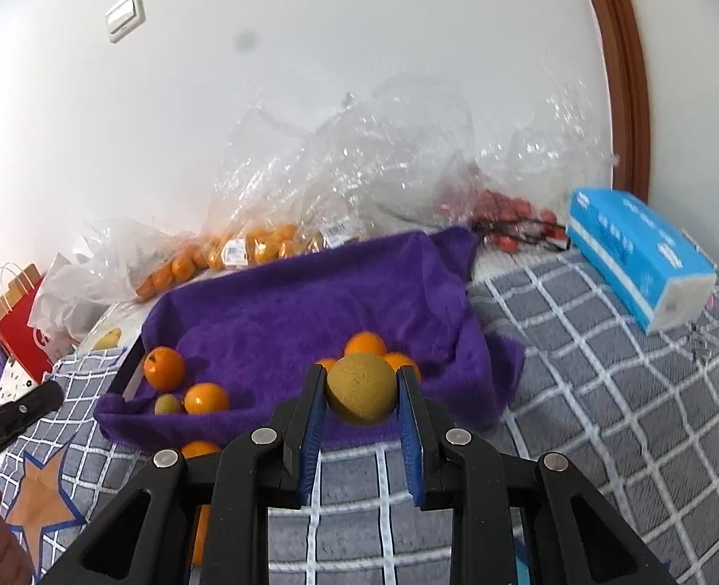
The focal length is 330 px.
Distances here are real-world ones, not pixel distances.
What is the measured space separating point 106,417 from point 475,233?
41.9 cm

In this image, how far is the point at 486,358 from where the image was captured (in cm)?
18.3

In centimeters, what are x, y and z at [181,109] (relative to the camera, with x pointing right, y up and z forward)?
(-29.3, 30.1, 41.5)

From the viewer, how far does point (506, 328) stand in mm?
237

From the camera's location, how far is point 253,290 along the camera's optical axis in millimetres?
366

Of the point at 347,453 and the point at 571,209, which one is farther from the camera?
the point at 571,209

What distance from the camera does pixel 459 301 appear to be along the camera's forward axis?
0.215 metres

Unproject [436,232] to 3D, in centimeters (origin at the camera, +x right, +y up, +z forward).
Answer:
(8.8, 6.8, 36.1)

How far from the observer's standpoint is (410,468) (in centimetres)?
7.6

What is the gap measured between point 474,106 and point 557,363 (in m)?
0.385

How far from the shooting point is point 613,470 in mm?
114

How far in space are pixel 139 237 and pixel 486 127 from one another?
54.2 centimetres

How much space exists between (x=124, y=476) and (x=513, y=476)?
0.288 metres

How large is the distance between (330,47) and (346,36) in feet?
0.092

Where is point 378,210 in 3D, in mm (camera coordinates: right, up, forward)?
(22, 94, 366)

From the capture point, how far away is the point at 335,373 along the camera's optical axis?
0.362ft

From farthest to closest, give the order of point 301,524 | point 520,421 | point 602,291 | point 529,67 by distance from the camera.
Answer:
point 529,67, point 602,291, point 520,421, point 301,524

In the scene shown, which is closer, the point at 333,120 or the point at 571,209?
the point at 571,209

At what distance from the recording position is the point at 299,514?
0.527ft

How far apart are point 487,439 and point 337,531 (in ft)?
0.341

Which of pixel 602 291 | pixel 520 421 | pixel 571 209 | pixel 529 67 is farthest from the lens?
pixel 529 67

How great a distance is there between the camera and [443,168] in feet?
1.024

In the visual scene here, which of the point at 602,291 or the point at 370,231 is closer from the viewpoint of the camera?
the point at 602,291
